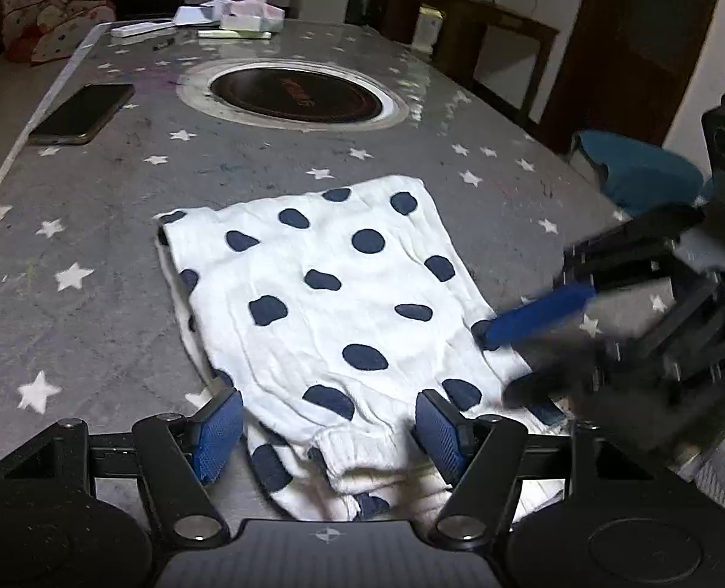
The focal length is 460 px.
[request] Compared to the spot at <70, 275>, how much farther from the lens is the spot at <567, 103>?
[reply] 210.0 centimetres.
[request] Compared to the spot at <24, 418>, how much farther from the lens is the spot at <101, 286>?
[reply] 7.4 centimetres.
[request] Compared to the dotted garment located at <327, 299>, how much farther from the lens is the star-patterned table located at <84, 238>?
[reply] 3.8 centimetres.
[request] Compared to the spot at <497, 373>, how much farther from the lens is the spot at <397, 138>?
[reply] 27.8 centimetres.
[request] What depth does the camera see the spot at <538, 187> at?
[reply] 49.3 centimetres.
